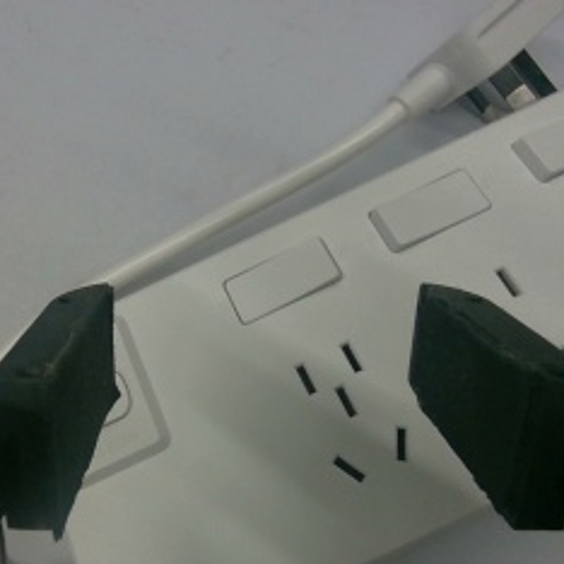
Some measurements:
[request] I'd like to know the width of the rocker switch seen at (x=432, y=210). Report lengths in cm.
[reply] 1.3 cm
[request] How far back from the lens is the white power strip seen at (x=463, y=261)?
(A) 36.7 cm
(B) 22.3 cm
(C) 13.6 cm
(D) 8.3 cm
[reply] (C)
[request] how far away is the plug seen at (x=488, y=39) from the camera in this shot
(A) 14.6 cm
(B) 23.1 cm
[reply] (A)
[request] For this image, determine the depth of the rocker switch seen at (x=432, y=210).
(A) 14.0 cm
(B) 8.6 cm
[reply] (A)
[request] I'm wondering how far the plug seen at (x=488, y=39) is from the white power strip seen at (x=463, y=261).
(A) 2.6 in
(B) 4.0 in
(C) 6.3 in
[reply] (A)
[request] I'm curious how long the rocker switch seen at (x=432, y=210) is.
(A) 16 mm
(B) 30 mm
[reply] (B)
